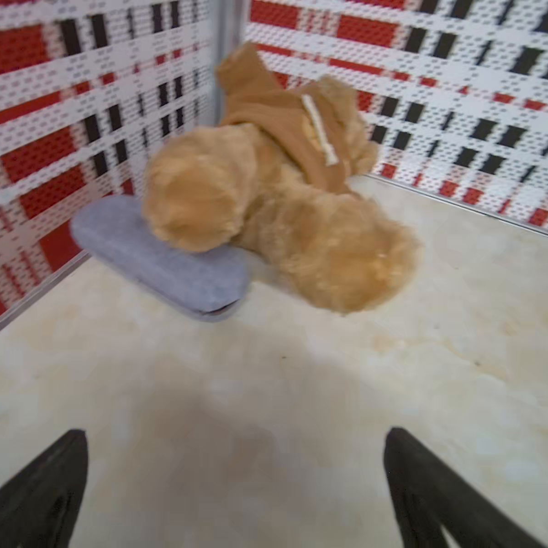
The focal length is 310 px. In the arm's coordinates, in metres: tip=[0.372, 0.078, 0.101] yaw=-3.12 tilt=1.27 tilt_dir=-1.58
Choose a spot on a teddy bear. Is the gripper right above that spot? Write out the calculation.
Teddy bear: pixel (248, 181)
Going straight down, the gripper lands at: (214, 510)
Offset right in the picture ≈ 0.010 m
Offset up in the picture ≈ 0.129 m
Picture right, in the arm's axes = (cos(yaw), sin(yaw)) = (cos(-3.12), sin(-3.12)) = (-1.000, -0.022)
Picture up, in the arm's axes = (-sin(yaw), cos(yaw)) = (0.022, -1.000)
Move = offset right × picture right + offset up × picture up = 0.010 × (-1.000, -0.022) + 0.129 × (0.022, -1.000) = (-0.007, -0.129) m
New position = tip + move = (0.372, 0.078) + (-0.007, -0.129) = (0.365, -0.051) m
Distance to move = √((-0.007)² + (-0.129)²) = 0.129 m
Lined up (within 0.02 m)? 0.129 ≥ 0.02, so no
